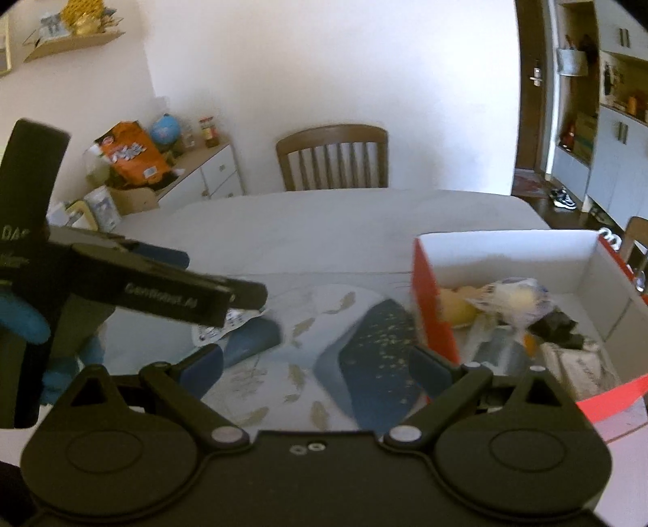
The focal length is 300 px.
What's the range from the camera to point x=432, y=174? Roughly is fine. It's 121 centimetres away.
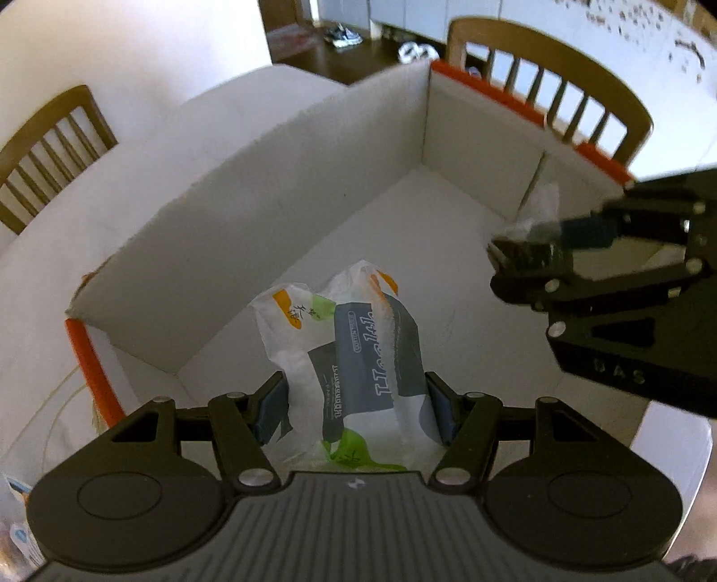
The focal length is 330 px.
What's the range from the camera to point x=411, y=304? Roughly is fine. It's 23 centimetres away.
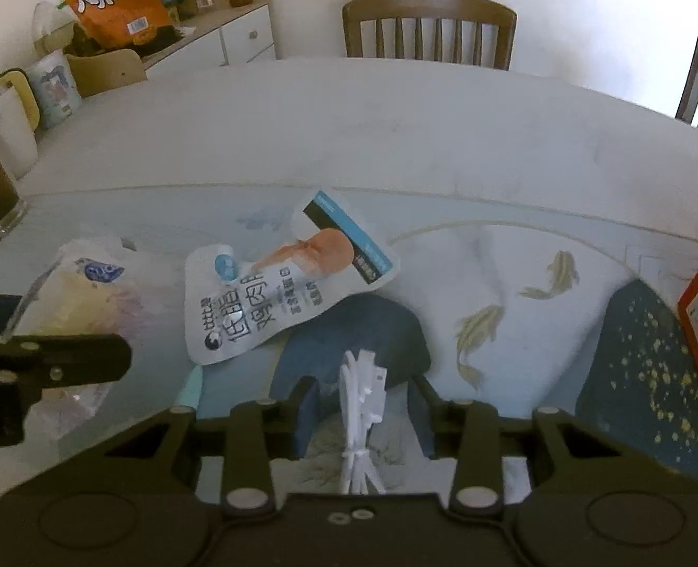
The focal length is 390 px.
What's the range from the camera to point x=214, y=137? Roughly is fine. It's 35 centimetres away.
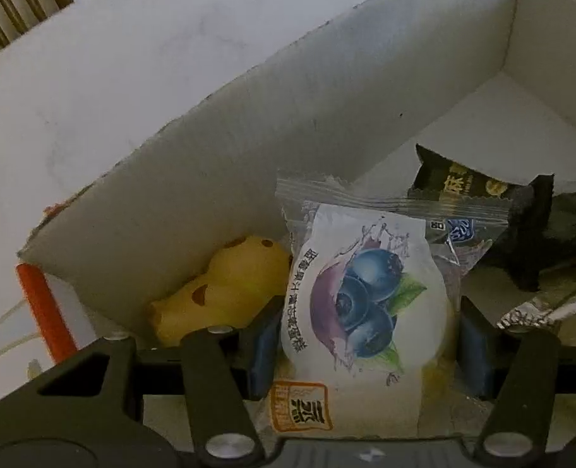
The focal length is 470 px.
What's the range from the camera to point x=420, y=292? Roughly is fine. It's 12 centimetres away.
